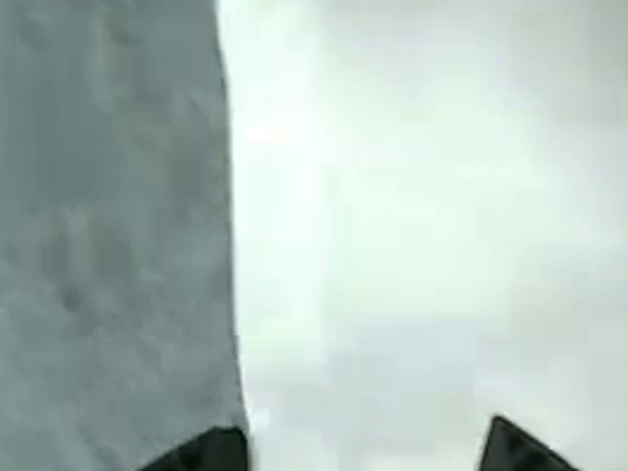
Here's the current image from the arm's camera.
[request] 100 mm: is pixel x=564, y=17 farther than that from the camera? Yes or no?
[reply] Yes
[request] For this image, determine the depth of pixel x=541, y=298. Tell me briefly.
[reply] Pixel x=541, y=298 sits 216 mm from the camera.
[request] What depth does the camera see pixel x=141, y=77 at? Use a full sentence.
[reply] From the look of it, pixel x=141, y=77 is 205 mm from the camera.
[request] Need depth of pixel x=583, y=220 from the camera. Tell me briefly.
[reply] The z-distance from the camera to pixel x=583, y=220 is 212 mm.
[request] I'd like the distance from the camera to pixel x=51, y=239. Tell me briefly.
[reply] The distance from the camera to pixel x=51, y=239 is 215 mm.
[request] Judge whether pixel x=34, y=8 lies more than 400 mm away from the camera. Yes or no?
[reply] No
[request] So is pixel x=400, y=101 further from the camera than 430 mm, would you say? Yes or no?
[reply] No
